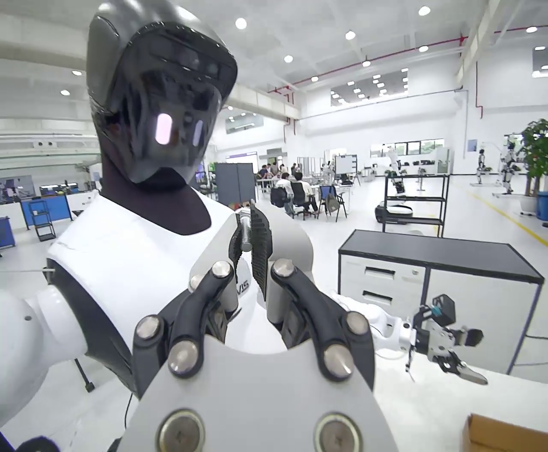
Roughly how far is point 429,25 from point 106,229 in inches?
267.70

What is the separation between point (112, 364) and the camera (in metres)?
0.25

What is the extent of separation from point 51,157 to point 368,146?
28.663 ft

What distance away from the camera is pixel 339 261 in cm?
104.9

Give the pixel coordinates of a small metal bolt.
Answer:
[245,233]

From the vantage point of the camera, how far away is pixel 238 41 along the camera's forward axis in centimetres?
448.1

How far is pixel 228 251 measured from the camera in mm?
101

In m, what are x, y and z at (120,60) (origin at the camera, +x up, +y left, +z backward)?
(0.154, 0.142, -0.192)

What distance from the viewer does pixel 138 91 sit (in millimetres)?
218

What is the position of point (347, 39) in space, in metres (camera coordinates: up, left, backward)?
(4.075, -1.890, -4.449)

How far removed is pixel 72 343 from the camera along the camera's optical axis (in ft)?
0.71

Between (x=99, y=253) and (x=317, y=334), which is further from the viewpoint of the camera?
(x=99, y=253)

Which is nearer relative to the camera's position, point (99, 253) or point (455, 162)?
point (99, 253)

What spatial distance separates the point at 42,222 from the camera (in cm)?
390.0

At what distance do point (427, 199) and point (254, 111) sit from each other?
5408 millimetres

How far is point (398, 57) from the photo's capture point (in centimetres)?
520.9

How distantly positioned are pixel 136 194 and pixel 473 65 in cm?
754.9

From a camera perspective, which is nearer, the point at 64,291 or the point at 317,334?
the point at 317,334
